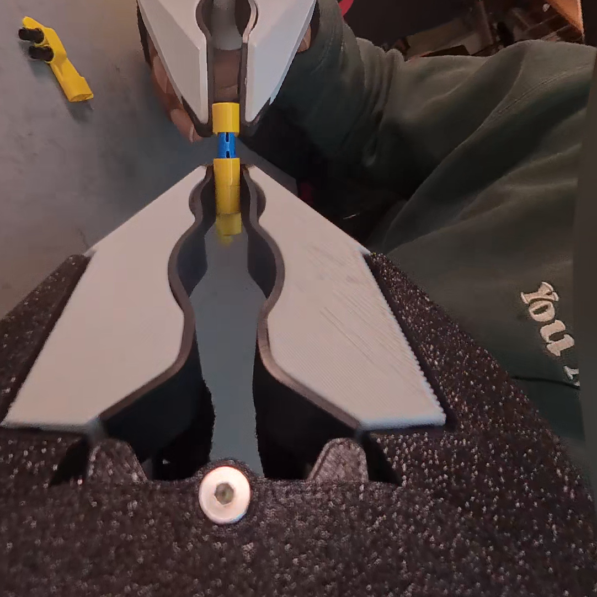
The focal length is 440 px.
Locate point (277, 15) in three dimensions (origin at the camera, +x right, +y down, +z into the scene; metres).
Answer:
(-0.006, -0.094, 0.133)

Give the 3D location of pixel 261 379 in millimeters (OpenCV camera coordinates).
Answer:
(-7, 13, 79)

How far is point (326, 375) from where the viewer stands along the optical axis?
0.076 metres

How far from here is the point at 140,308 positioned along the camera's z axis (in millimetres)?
81

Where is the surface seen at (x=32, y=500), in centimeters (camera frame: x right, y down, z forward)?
(-3.1, 2.3, 5.3)

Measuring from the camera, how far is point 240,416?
8.44 inches

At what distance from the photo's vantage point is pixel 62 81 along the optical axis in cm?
15.9

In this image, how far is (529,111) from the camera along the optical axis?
331mm

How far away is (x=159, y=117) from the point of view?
0.223 meters

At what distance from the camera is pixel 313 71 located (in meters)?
0.317

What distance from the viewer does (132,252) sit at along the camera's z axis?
9.2 centimetres

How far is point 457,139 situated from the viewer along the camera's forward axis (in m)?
0.380
